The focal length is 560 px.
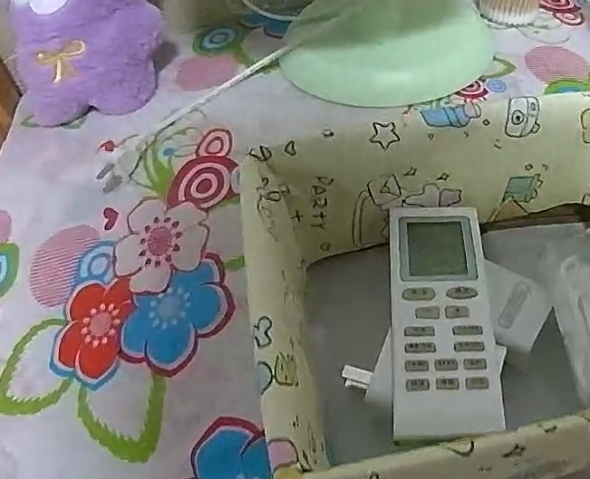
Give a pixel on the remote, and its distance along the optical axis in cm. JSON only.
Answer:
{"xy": [445, 320], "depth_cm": 22.8}

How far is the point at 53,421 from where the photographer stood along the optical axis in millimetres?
298

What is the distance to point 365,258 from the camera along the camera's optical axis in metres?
0.310

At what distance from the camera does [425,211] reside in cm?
27.3

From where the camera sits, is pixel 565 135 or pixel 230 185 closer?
pixel 565 135

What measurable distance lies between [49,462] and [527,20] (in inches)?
19.84

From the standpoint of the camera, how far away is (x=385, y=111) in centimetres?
39.8

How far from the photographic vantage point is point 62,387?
1.019 ft

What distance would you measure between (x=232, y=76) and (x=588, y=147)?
29.9cm

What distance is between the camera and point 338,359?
0.278 metres

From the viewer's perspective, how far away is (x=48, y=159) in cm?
44.4

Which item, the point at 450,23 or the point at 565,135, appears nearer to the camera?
the point at 565,135

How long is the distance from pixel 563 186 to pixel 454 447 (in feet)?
0.597

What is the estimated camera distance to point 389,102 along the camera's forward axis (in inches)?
15.76

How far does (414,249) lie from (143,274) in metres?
0.179

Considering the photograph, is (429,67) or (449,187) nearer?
(449,187)

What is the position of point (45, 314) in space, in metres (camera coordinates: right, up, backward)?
(-0.169, -0.043, -0.346)

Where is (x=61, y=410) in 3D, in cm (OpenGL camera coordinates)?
(-14.3, -9.4, -30.1)
